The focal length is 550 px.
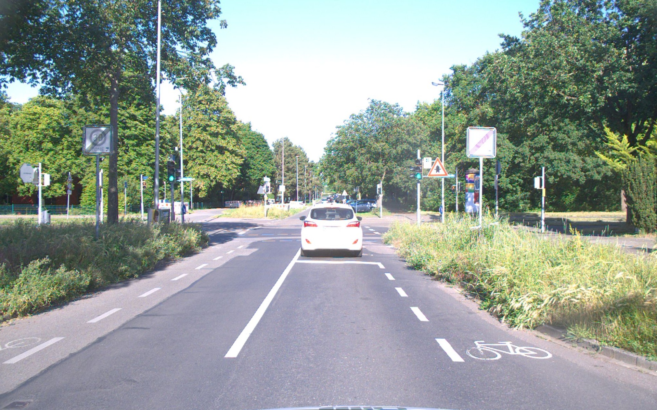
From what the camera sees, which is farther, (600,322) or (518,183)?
(518,183)

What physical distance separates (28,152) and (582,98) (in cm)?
5451

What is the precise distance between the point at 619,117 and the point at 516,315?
82.4ft

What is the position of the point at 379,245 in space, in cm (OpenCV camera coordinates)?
(163, 148, 1977)

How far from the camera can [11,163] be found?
57.7 metres

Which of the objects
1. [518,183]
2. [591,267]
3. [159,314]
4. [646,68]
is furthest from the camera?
[518,183]

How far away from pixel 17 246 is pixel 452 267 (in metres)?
8.24

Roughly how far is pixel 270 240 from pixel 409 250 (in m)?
9.38

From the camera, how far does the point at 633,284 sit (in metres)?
6.15

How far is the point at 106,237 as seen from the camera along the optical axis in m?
12.2

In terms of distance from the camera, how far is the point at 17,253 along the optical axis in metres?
10.2

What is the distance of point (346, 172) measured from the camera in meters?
55.3

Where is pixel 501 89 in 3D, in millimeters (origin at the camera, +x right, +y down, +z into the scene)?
(8967, -5723, 29580)

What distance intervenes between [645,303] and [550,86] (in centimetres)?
2243

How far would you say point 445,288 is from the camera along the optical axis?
10.4 m

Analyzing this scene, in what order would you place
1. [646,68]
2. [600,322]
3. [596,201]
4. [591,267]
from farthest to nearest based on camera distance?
[596,201] > [646,68] > [591,267] > [600,322]

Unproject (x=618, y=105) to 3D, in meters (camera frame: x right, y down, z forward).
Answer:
(15.04, -4.88, 29.23)

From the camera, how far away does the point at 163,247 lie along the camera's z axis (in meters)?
14.2

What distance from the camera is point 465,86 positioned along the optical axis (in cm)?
6198

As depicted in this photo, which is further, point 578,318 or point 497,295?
point 497,295

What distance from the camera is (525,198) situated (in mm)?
57527

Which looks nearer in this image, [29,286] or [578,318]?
[578,318]

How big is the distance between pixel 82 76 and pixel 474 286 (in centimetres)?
1572
